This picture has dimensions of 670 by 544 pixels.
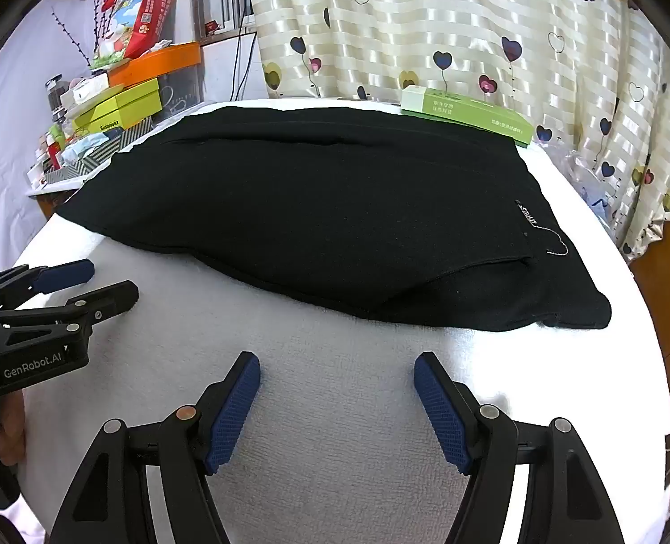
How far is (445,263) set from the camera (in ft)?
0.47

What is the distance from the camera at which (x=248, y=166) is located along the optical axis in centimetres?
23.2

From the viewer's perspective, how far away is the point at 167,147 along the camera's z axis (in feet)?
1.01

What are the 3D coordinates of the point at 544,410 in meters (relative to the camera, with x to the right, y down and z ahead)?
(0.105, 0.067, 0.094)

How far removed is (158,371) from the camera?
11.4 centimetres

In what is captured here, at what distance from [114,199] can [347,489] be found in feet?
1.10

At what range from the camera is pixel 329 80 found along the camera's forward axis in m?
0.54

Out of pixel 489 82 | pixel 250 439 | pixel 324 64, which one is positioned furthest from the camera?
pixel 324 64

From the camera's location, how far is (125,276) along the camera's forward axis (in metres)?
0.16

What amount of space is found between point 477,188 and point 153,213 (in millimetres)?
276

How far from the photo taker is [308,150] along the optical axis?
251 millimetres

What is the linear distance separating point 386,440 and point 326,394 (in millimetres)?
33

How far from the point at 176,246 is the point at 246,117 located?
269 mm

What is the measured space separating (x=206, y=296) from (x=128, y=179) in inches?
9.75

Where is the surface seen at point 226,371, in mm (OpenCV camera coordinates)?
(-51, 46, 116)

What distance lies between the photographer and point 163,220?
187 millimetres

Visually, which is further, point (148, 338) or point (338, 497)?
point (148, 338)

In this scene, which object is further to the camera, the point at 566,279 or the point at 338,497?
the point at 566,279

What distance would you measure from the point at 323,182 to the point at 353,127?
0.401ft

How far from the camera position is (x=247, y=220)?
0.18 meters

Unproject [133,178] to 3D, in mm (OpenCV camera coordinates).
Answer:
(-242, -117, 254)

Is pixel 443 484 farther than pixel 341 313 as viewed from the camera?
No

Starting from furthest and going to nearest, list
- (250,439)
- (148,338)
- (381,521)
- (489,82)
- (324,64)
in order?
(324,64) > (489,82) > (148,338) > (250,439) > (381,521)
